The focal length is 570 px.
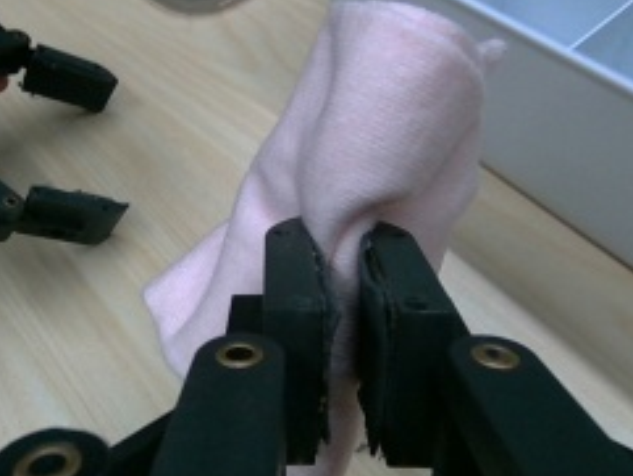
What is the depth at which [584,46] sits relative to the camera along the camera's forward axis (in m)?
0.212

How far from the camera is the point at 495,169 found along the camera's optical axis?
247 mm

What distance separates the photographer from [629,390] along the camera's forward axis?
19.9cm

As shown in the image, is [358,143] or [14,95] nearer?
[358,143]

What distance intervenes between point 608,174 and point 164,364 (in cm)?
17.0

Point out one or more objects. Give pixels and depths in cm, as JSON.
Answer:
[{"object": "pink cloth", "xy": [374, 132], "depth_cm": 8.5}]

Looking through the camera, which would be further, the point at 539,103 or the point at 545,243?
the point at 545,243

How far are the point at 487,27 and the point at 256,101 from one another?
130 mm

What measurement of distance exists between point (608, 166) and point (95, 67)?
0.746ft

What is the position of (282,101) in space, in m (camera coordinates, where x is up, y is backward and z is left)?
(0.068, -0.285, 0.017)

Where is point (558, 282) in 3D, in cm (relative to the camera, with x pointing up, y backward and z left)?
(-1.7, -22.2, -9.1)

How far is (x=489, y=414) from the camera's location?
5.9 cm

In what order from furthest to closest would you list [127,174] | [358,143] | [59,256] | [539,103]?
[127,174], [59,256], [539,103], [358,143]

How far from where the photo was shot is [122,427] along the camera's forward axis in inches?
7.96

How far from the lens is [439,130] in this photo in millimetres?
87

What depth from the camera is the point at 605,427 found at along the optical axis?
193 mm

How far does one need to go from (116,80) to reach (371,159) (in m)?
0.231

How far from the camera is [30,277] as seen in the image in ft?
0.785
